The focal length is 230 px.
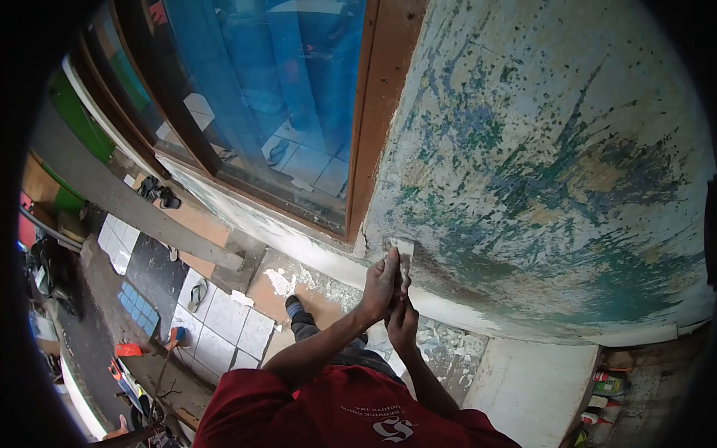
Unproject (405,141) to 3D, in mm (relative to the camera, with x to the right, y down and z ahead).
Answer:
(39, -69, 182)

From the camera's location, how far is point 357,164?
0.273m

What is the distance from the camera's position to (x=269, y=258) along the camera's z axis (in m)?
1.432

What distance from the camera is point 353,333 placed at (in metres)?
0.359

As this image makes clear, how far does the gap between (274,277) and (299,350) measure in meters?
1.164

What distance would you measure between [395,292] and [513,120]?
1.063ft

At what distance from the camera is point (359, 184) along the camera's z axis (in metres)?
0.312

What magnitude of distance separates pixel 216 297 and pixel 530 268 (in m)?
1.709

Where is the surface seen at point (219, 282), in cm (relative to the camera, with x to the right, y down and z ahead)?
(-98.5, 40.0, 136.6)

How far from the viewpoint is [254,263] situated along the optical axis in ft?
4.533

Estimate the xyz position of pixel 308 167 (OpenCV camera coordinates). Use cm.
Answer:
(-38.8, -44.0, 172.1)

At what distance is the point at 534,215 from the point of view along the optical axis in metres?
0.176

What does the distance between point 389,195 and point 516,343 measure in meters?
1.338

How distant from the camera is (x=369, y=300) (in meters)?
0.365

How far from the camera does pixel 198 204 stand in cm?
149.8

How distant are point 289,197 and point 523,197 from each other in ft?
1.809

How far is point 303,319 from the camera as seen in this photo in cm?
118.9

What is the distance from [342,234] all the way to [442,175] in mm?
408
